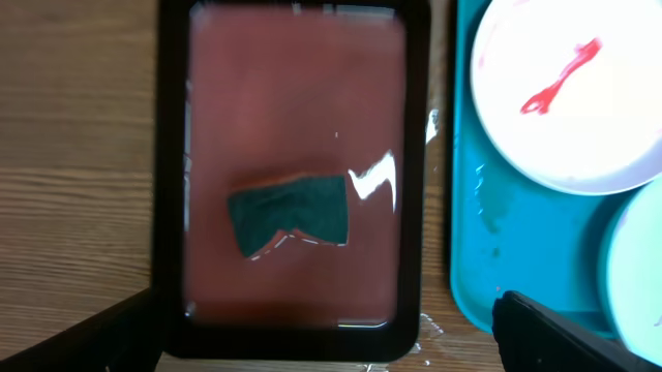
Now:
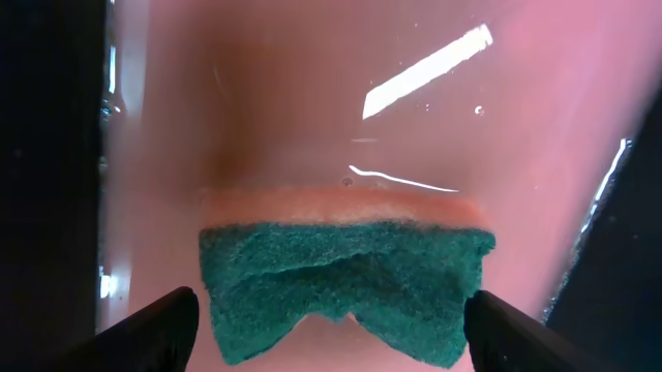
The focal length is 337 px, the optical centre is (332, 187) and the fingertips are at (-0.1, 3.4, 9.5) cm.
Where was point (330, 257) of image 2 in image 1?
[278, 194]
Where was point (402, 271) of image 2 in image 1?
[310, 195]
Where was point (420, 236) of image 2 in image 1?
[315, 180]
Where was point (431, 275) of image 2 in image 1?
[323, 196]
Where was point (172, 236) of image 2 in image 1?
[214, 206]
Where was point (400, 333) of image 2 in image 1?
[314, 225]
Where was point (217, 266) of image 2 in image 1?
[235, 207]
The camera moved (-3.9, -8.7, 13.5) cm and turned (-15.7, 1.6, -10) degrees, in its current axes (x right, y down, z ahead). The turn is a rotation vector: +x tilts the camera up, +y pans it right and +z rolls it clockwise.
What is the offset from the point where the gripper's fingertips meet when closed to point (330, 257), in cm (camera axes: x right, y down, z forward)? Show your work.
Same point in image 1: (278, 194)
Lens distortion: small
Corrected for the turn = (278, 194) rotated by (15.7, -1.6, 10) degrees = (274, 89)
Disparity in y = 89 - 257 = -168 px
Pixels from centre = 89 - 187 = -98 px
Depth = (focal length × move down - pixels from centre × move ahead) / disparity = (337 × (-8.7) - (-98) × 13.5) / (-168) = (-2931.9 - (-1323)) / (-168) = -1608.9 / (-168) = 9.6 cm
Right of the camera = (x - centre x) × depth / focal length = (330 - 332) × 9.6 / 337 = -0.1 cm
Down from the camera = (y - centre y) × depth / focal length = (257 - 187) × 9.6 / 337 = 2.0 cm
From the fingertips = (right, down, depth) - fingertips = (-0.1, 2.0, 9.6) - (-0.1, 3.4, 9.5) = (0.0, -1.4, 0.1) cm
Between the fingers? maybe
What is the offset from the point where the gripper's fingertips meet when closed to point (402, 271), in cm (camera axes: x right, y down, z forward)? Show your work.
Same point in image 1: (310, 195)
Lens distortion: small
Corrected for the turn = (310, 195) rotated by (15.7, -1.6, 10) degrees = (307, 96)
Disparity in y = 96 - 271 = -175 px
Pixels from centre = 96 - 187 = -91 px
Depth = (focal length × move down - pixels from centre × move ahead) / disparity = (337 × (-8.7) - (-91) × 13.5) / (-175) = (-2931.9 - (-1228.5)) / (-175) = -1703.4 / (-175) = 9.7 cm
Right of the camera = (x - centre x) × depth / focal length = (402 - 332) × 9.7 / 337 = 2.0 cm
Down from the camera = (y - centre y) × depth / focal length = (271 - 187) × 9.7 / 337 = 2.4 cm
From the fingertips = (right, down, depth) - fingertips = (2.0, 2.4, 9.7) - (-0.1, 3.4, 9.5) = (2.1, -1.0, 0.2) cm
Between the fingers? maybe
